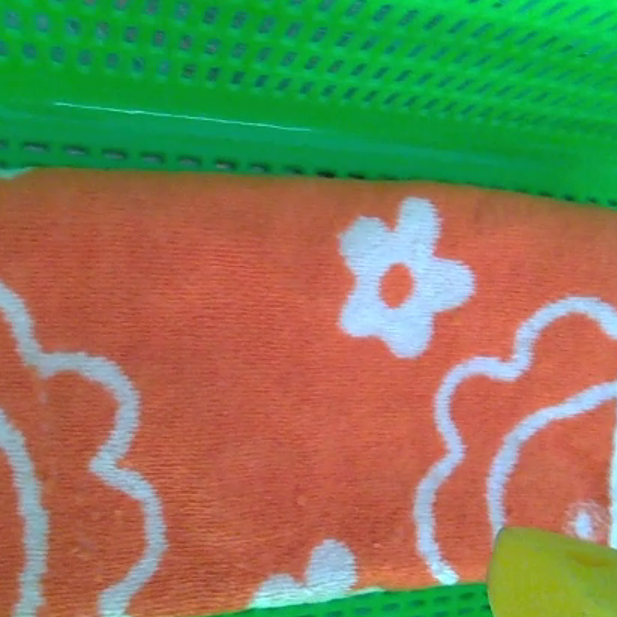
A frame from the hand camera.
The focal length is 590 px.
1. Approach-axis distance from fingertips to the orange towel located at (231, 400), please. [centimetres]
8.3
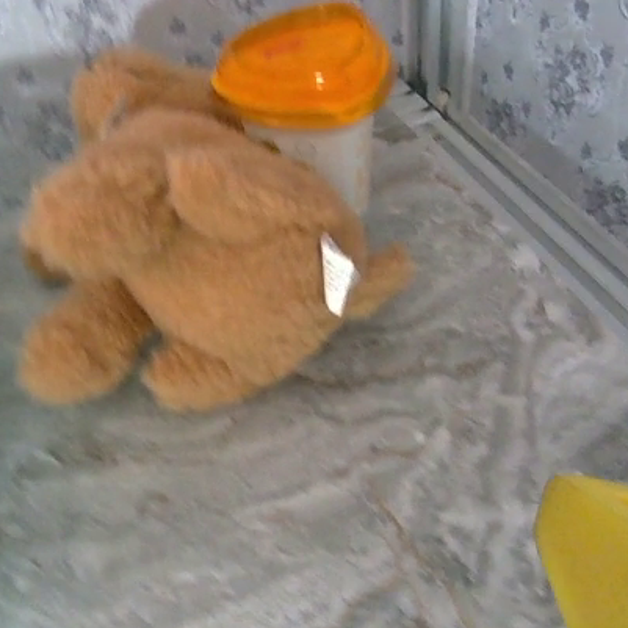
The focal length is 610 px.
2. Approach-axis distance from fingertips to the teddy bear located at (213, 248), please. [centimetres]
16.4
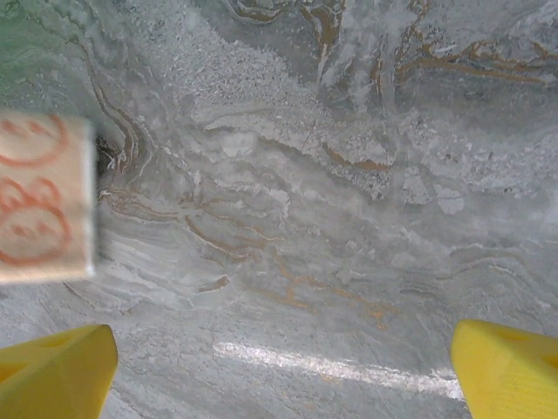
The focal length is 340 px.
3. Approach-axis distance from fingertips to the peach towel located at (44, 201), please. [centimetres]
15.1
